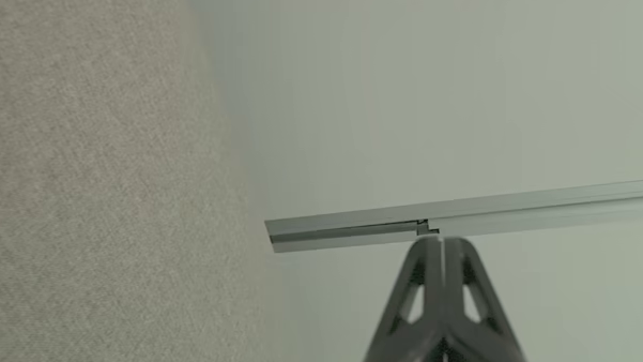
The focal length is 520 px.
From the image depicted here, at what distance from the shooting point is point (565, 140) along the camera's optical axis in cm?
65.3

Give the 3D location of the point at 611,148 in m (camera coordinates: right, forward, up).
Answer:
(0.379, 0.634, 0.046)

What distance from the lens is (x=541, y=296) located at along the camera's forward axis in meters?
0.75

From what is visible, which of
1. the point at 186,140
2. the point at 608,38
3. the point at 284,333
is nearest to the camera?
the point at 186,140

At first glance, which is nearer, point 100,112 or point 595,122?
point 100,112

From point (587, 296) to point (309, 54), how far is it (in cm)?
52.5

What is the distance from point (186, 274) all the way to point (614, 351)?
0.72 metres

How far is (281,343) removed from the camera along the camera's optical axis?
438mm

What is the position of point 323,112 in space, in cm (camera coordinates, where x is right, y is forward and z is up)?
(0.6, 71.2, 8.8)

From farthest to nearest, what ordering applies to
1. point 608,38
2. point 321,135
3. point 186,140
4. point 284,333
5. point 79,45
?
point 321,135, point 608,38, point 284,333, point 186,140, point 79,45

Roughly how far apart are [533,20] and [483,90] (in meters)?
0.10

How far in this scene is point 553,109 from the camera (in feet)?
2.11

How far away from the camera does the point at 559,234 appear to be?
0.70 meters

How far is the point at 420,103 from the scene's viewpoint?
68.2 centimetres

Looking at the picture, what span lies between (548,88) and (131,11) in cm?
50.4

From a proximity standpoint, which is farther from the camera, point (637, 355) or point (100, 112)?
point (637, 355)

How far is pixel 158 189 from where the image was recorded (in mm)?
301

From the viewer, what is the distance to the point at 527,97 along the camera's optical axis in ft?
2.12

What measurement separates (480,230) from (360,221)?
7.00 inches

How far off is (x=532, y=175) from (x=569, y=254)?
13.6cm

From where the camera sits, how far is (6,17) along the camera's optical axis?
224 millimetres

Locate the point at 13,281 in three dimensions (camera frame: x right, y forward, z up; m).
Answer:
(-0.103, 0.204, -0.035)

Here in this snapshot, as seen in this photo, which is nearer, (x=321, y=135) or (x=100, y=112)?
(x=100, y=112)
